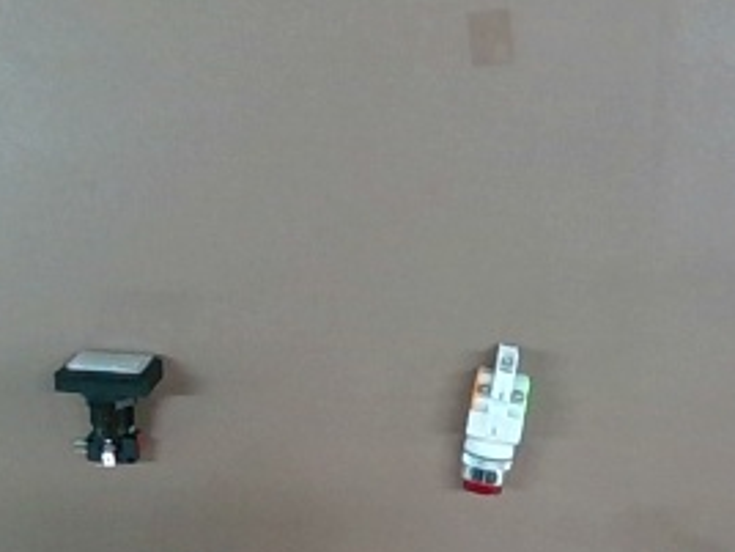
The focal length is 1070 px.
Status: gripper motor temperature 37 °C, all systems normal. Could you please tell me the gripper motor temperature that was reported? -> 37 °C
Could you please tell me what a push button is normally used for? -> Switching or triggering something electrical.
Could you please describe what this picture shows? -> Two small devices that look like electrical push buttons lie apart on a plain brownish surface, one mostly black with a pale rectangular top and the other mostly white with a red end.
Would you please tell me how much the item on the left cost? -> I'm sorry, but I can't tell its price from a photo.
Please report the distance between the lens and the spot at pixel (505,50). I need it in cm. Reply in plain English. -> Depth: 59.1 centimetres.
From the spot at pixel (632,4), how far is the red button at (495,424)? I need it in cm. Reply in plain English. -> Straight line: 24.3 centimetres.
